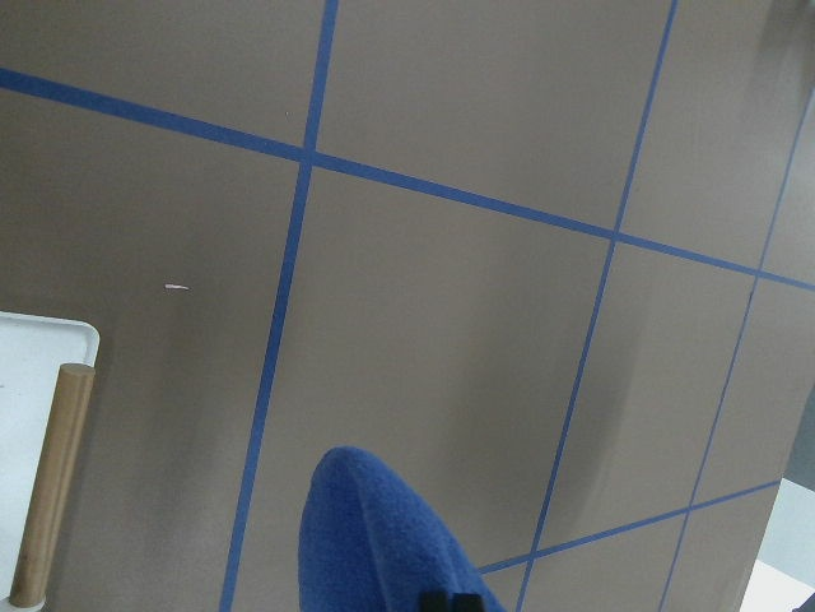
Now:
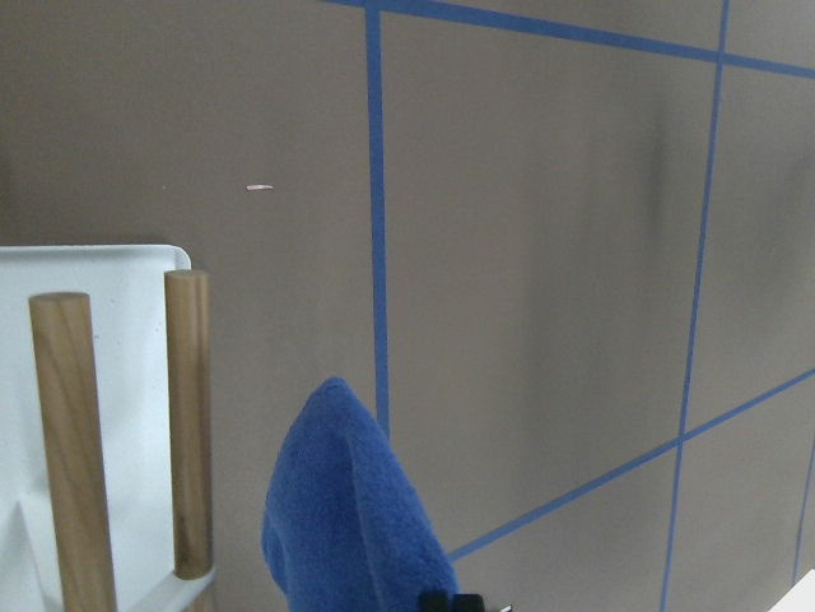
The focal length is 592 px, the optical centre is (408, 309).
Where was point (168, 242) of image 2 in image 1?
[83, 320]
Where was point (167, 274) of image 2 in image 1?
[62, 367]
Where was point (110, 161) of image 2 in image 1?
[51, 249]
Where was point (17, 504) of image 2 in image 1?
out of view
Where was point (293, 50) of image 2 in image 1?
[230, 185]
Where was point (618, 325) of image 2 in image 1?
[486, 446]
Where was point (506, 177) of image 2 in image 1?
[400, 308]
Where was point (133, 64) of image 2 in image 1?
[90, 178]
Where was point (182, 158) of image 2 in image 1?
[114, 256]
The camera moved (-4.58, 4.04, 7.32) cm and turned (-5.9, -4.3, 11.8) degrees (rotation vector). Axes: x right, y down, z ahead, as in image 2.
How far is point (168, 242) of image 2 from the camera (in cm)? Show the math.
Same point in image 1: (83, 320)
Lens distortion: small
Corrected for the turn = (83, 320) rotated by (5.9, 4.3, -11.8) degrees = (142, 319)
Disparity in y = 319 − 242 = 77 px
Pixels from centre = 319 − 309 = 10 px
Depth = (focal length × move down − pixels from centre × move ahead) ÷ disparity = (592 × 4.04 − 10 × 7.32) ÷ 77 = (2391.68 − 73.2) ÷ 77 = 2318.48 ÷ 77 = 30.1 cm
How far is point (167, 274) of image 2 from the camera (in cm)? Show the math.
Same point in image 1: (62, 367)
Lens distortion: small
Corrected for the turn = (62, 367) rotated by (5.9, 4.3, -11.8) degrees = (134, 367)
Disparity in y = 367 − 274 = 93 px
Pixels from centre = 367 − 309 = 58 px
Depth = (focal length × move down − pixels from centre × move ahead) ÷ disparity = (592 × 4.04 − 58 × 7.32) ÷ 93 = (2391.68 − 424.56) ÷ 93 = 1967.12 ÷ 93 = 21.2 cm
